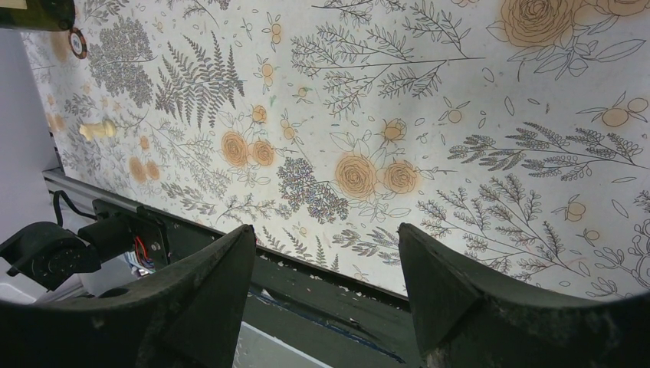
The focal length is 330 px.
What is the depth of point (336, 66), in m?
0.27
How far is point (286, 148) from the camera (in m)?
0.33
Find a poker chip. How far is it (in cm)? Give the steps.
Location: (75, 38)
Edges: (72, 29), (83, 57)
Size in pixels = √((83 − 72)² + (57 − 29)²) = 30 px
Physical size ≈ 3.9 cm
Distance from the camera = focal length × physical size / size in pixels = 330 × 3.9 / 30 = 42.9 cm
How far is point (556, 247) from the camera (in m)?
0.23
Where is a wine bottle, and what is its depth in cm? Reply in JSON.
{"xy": [46, 15], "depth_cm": 41.5}
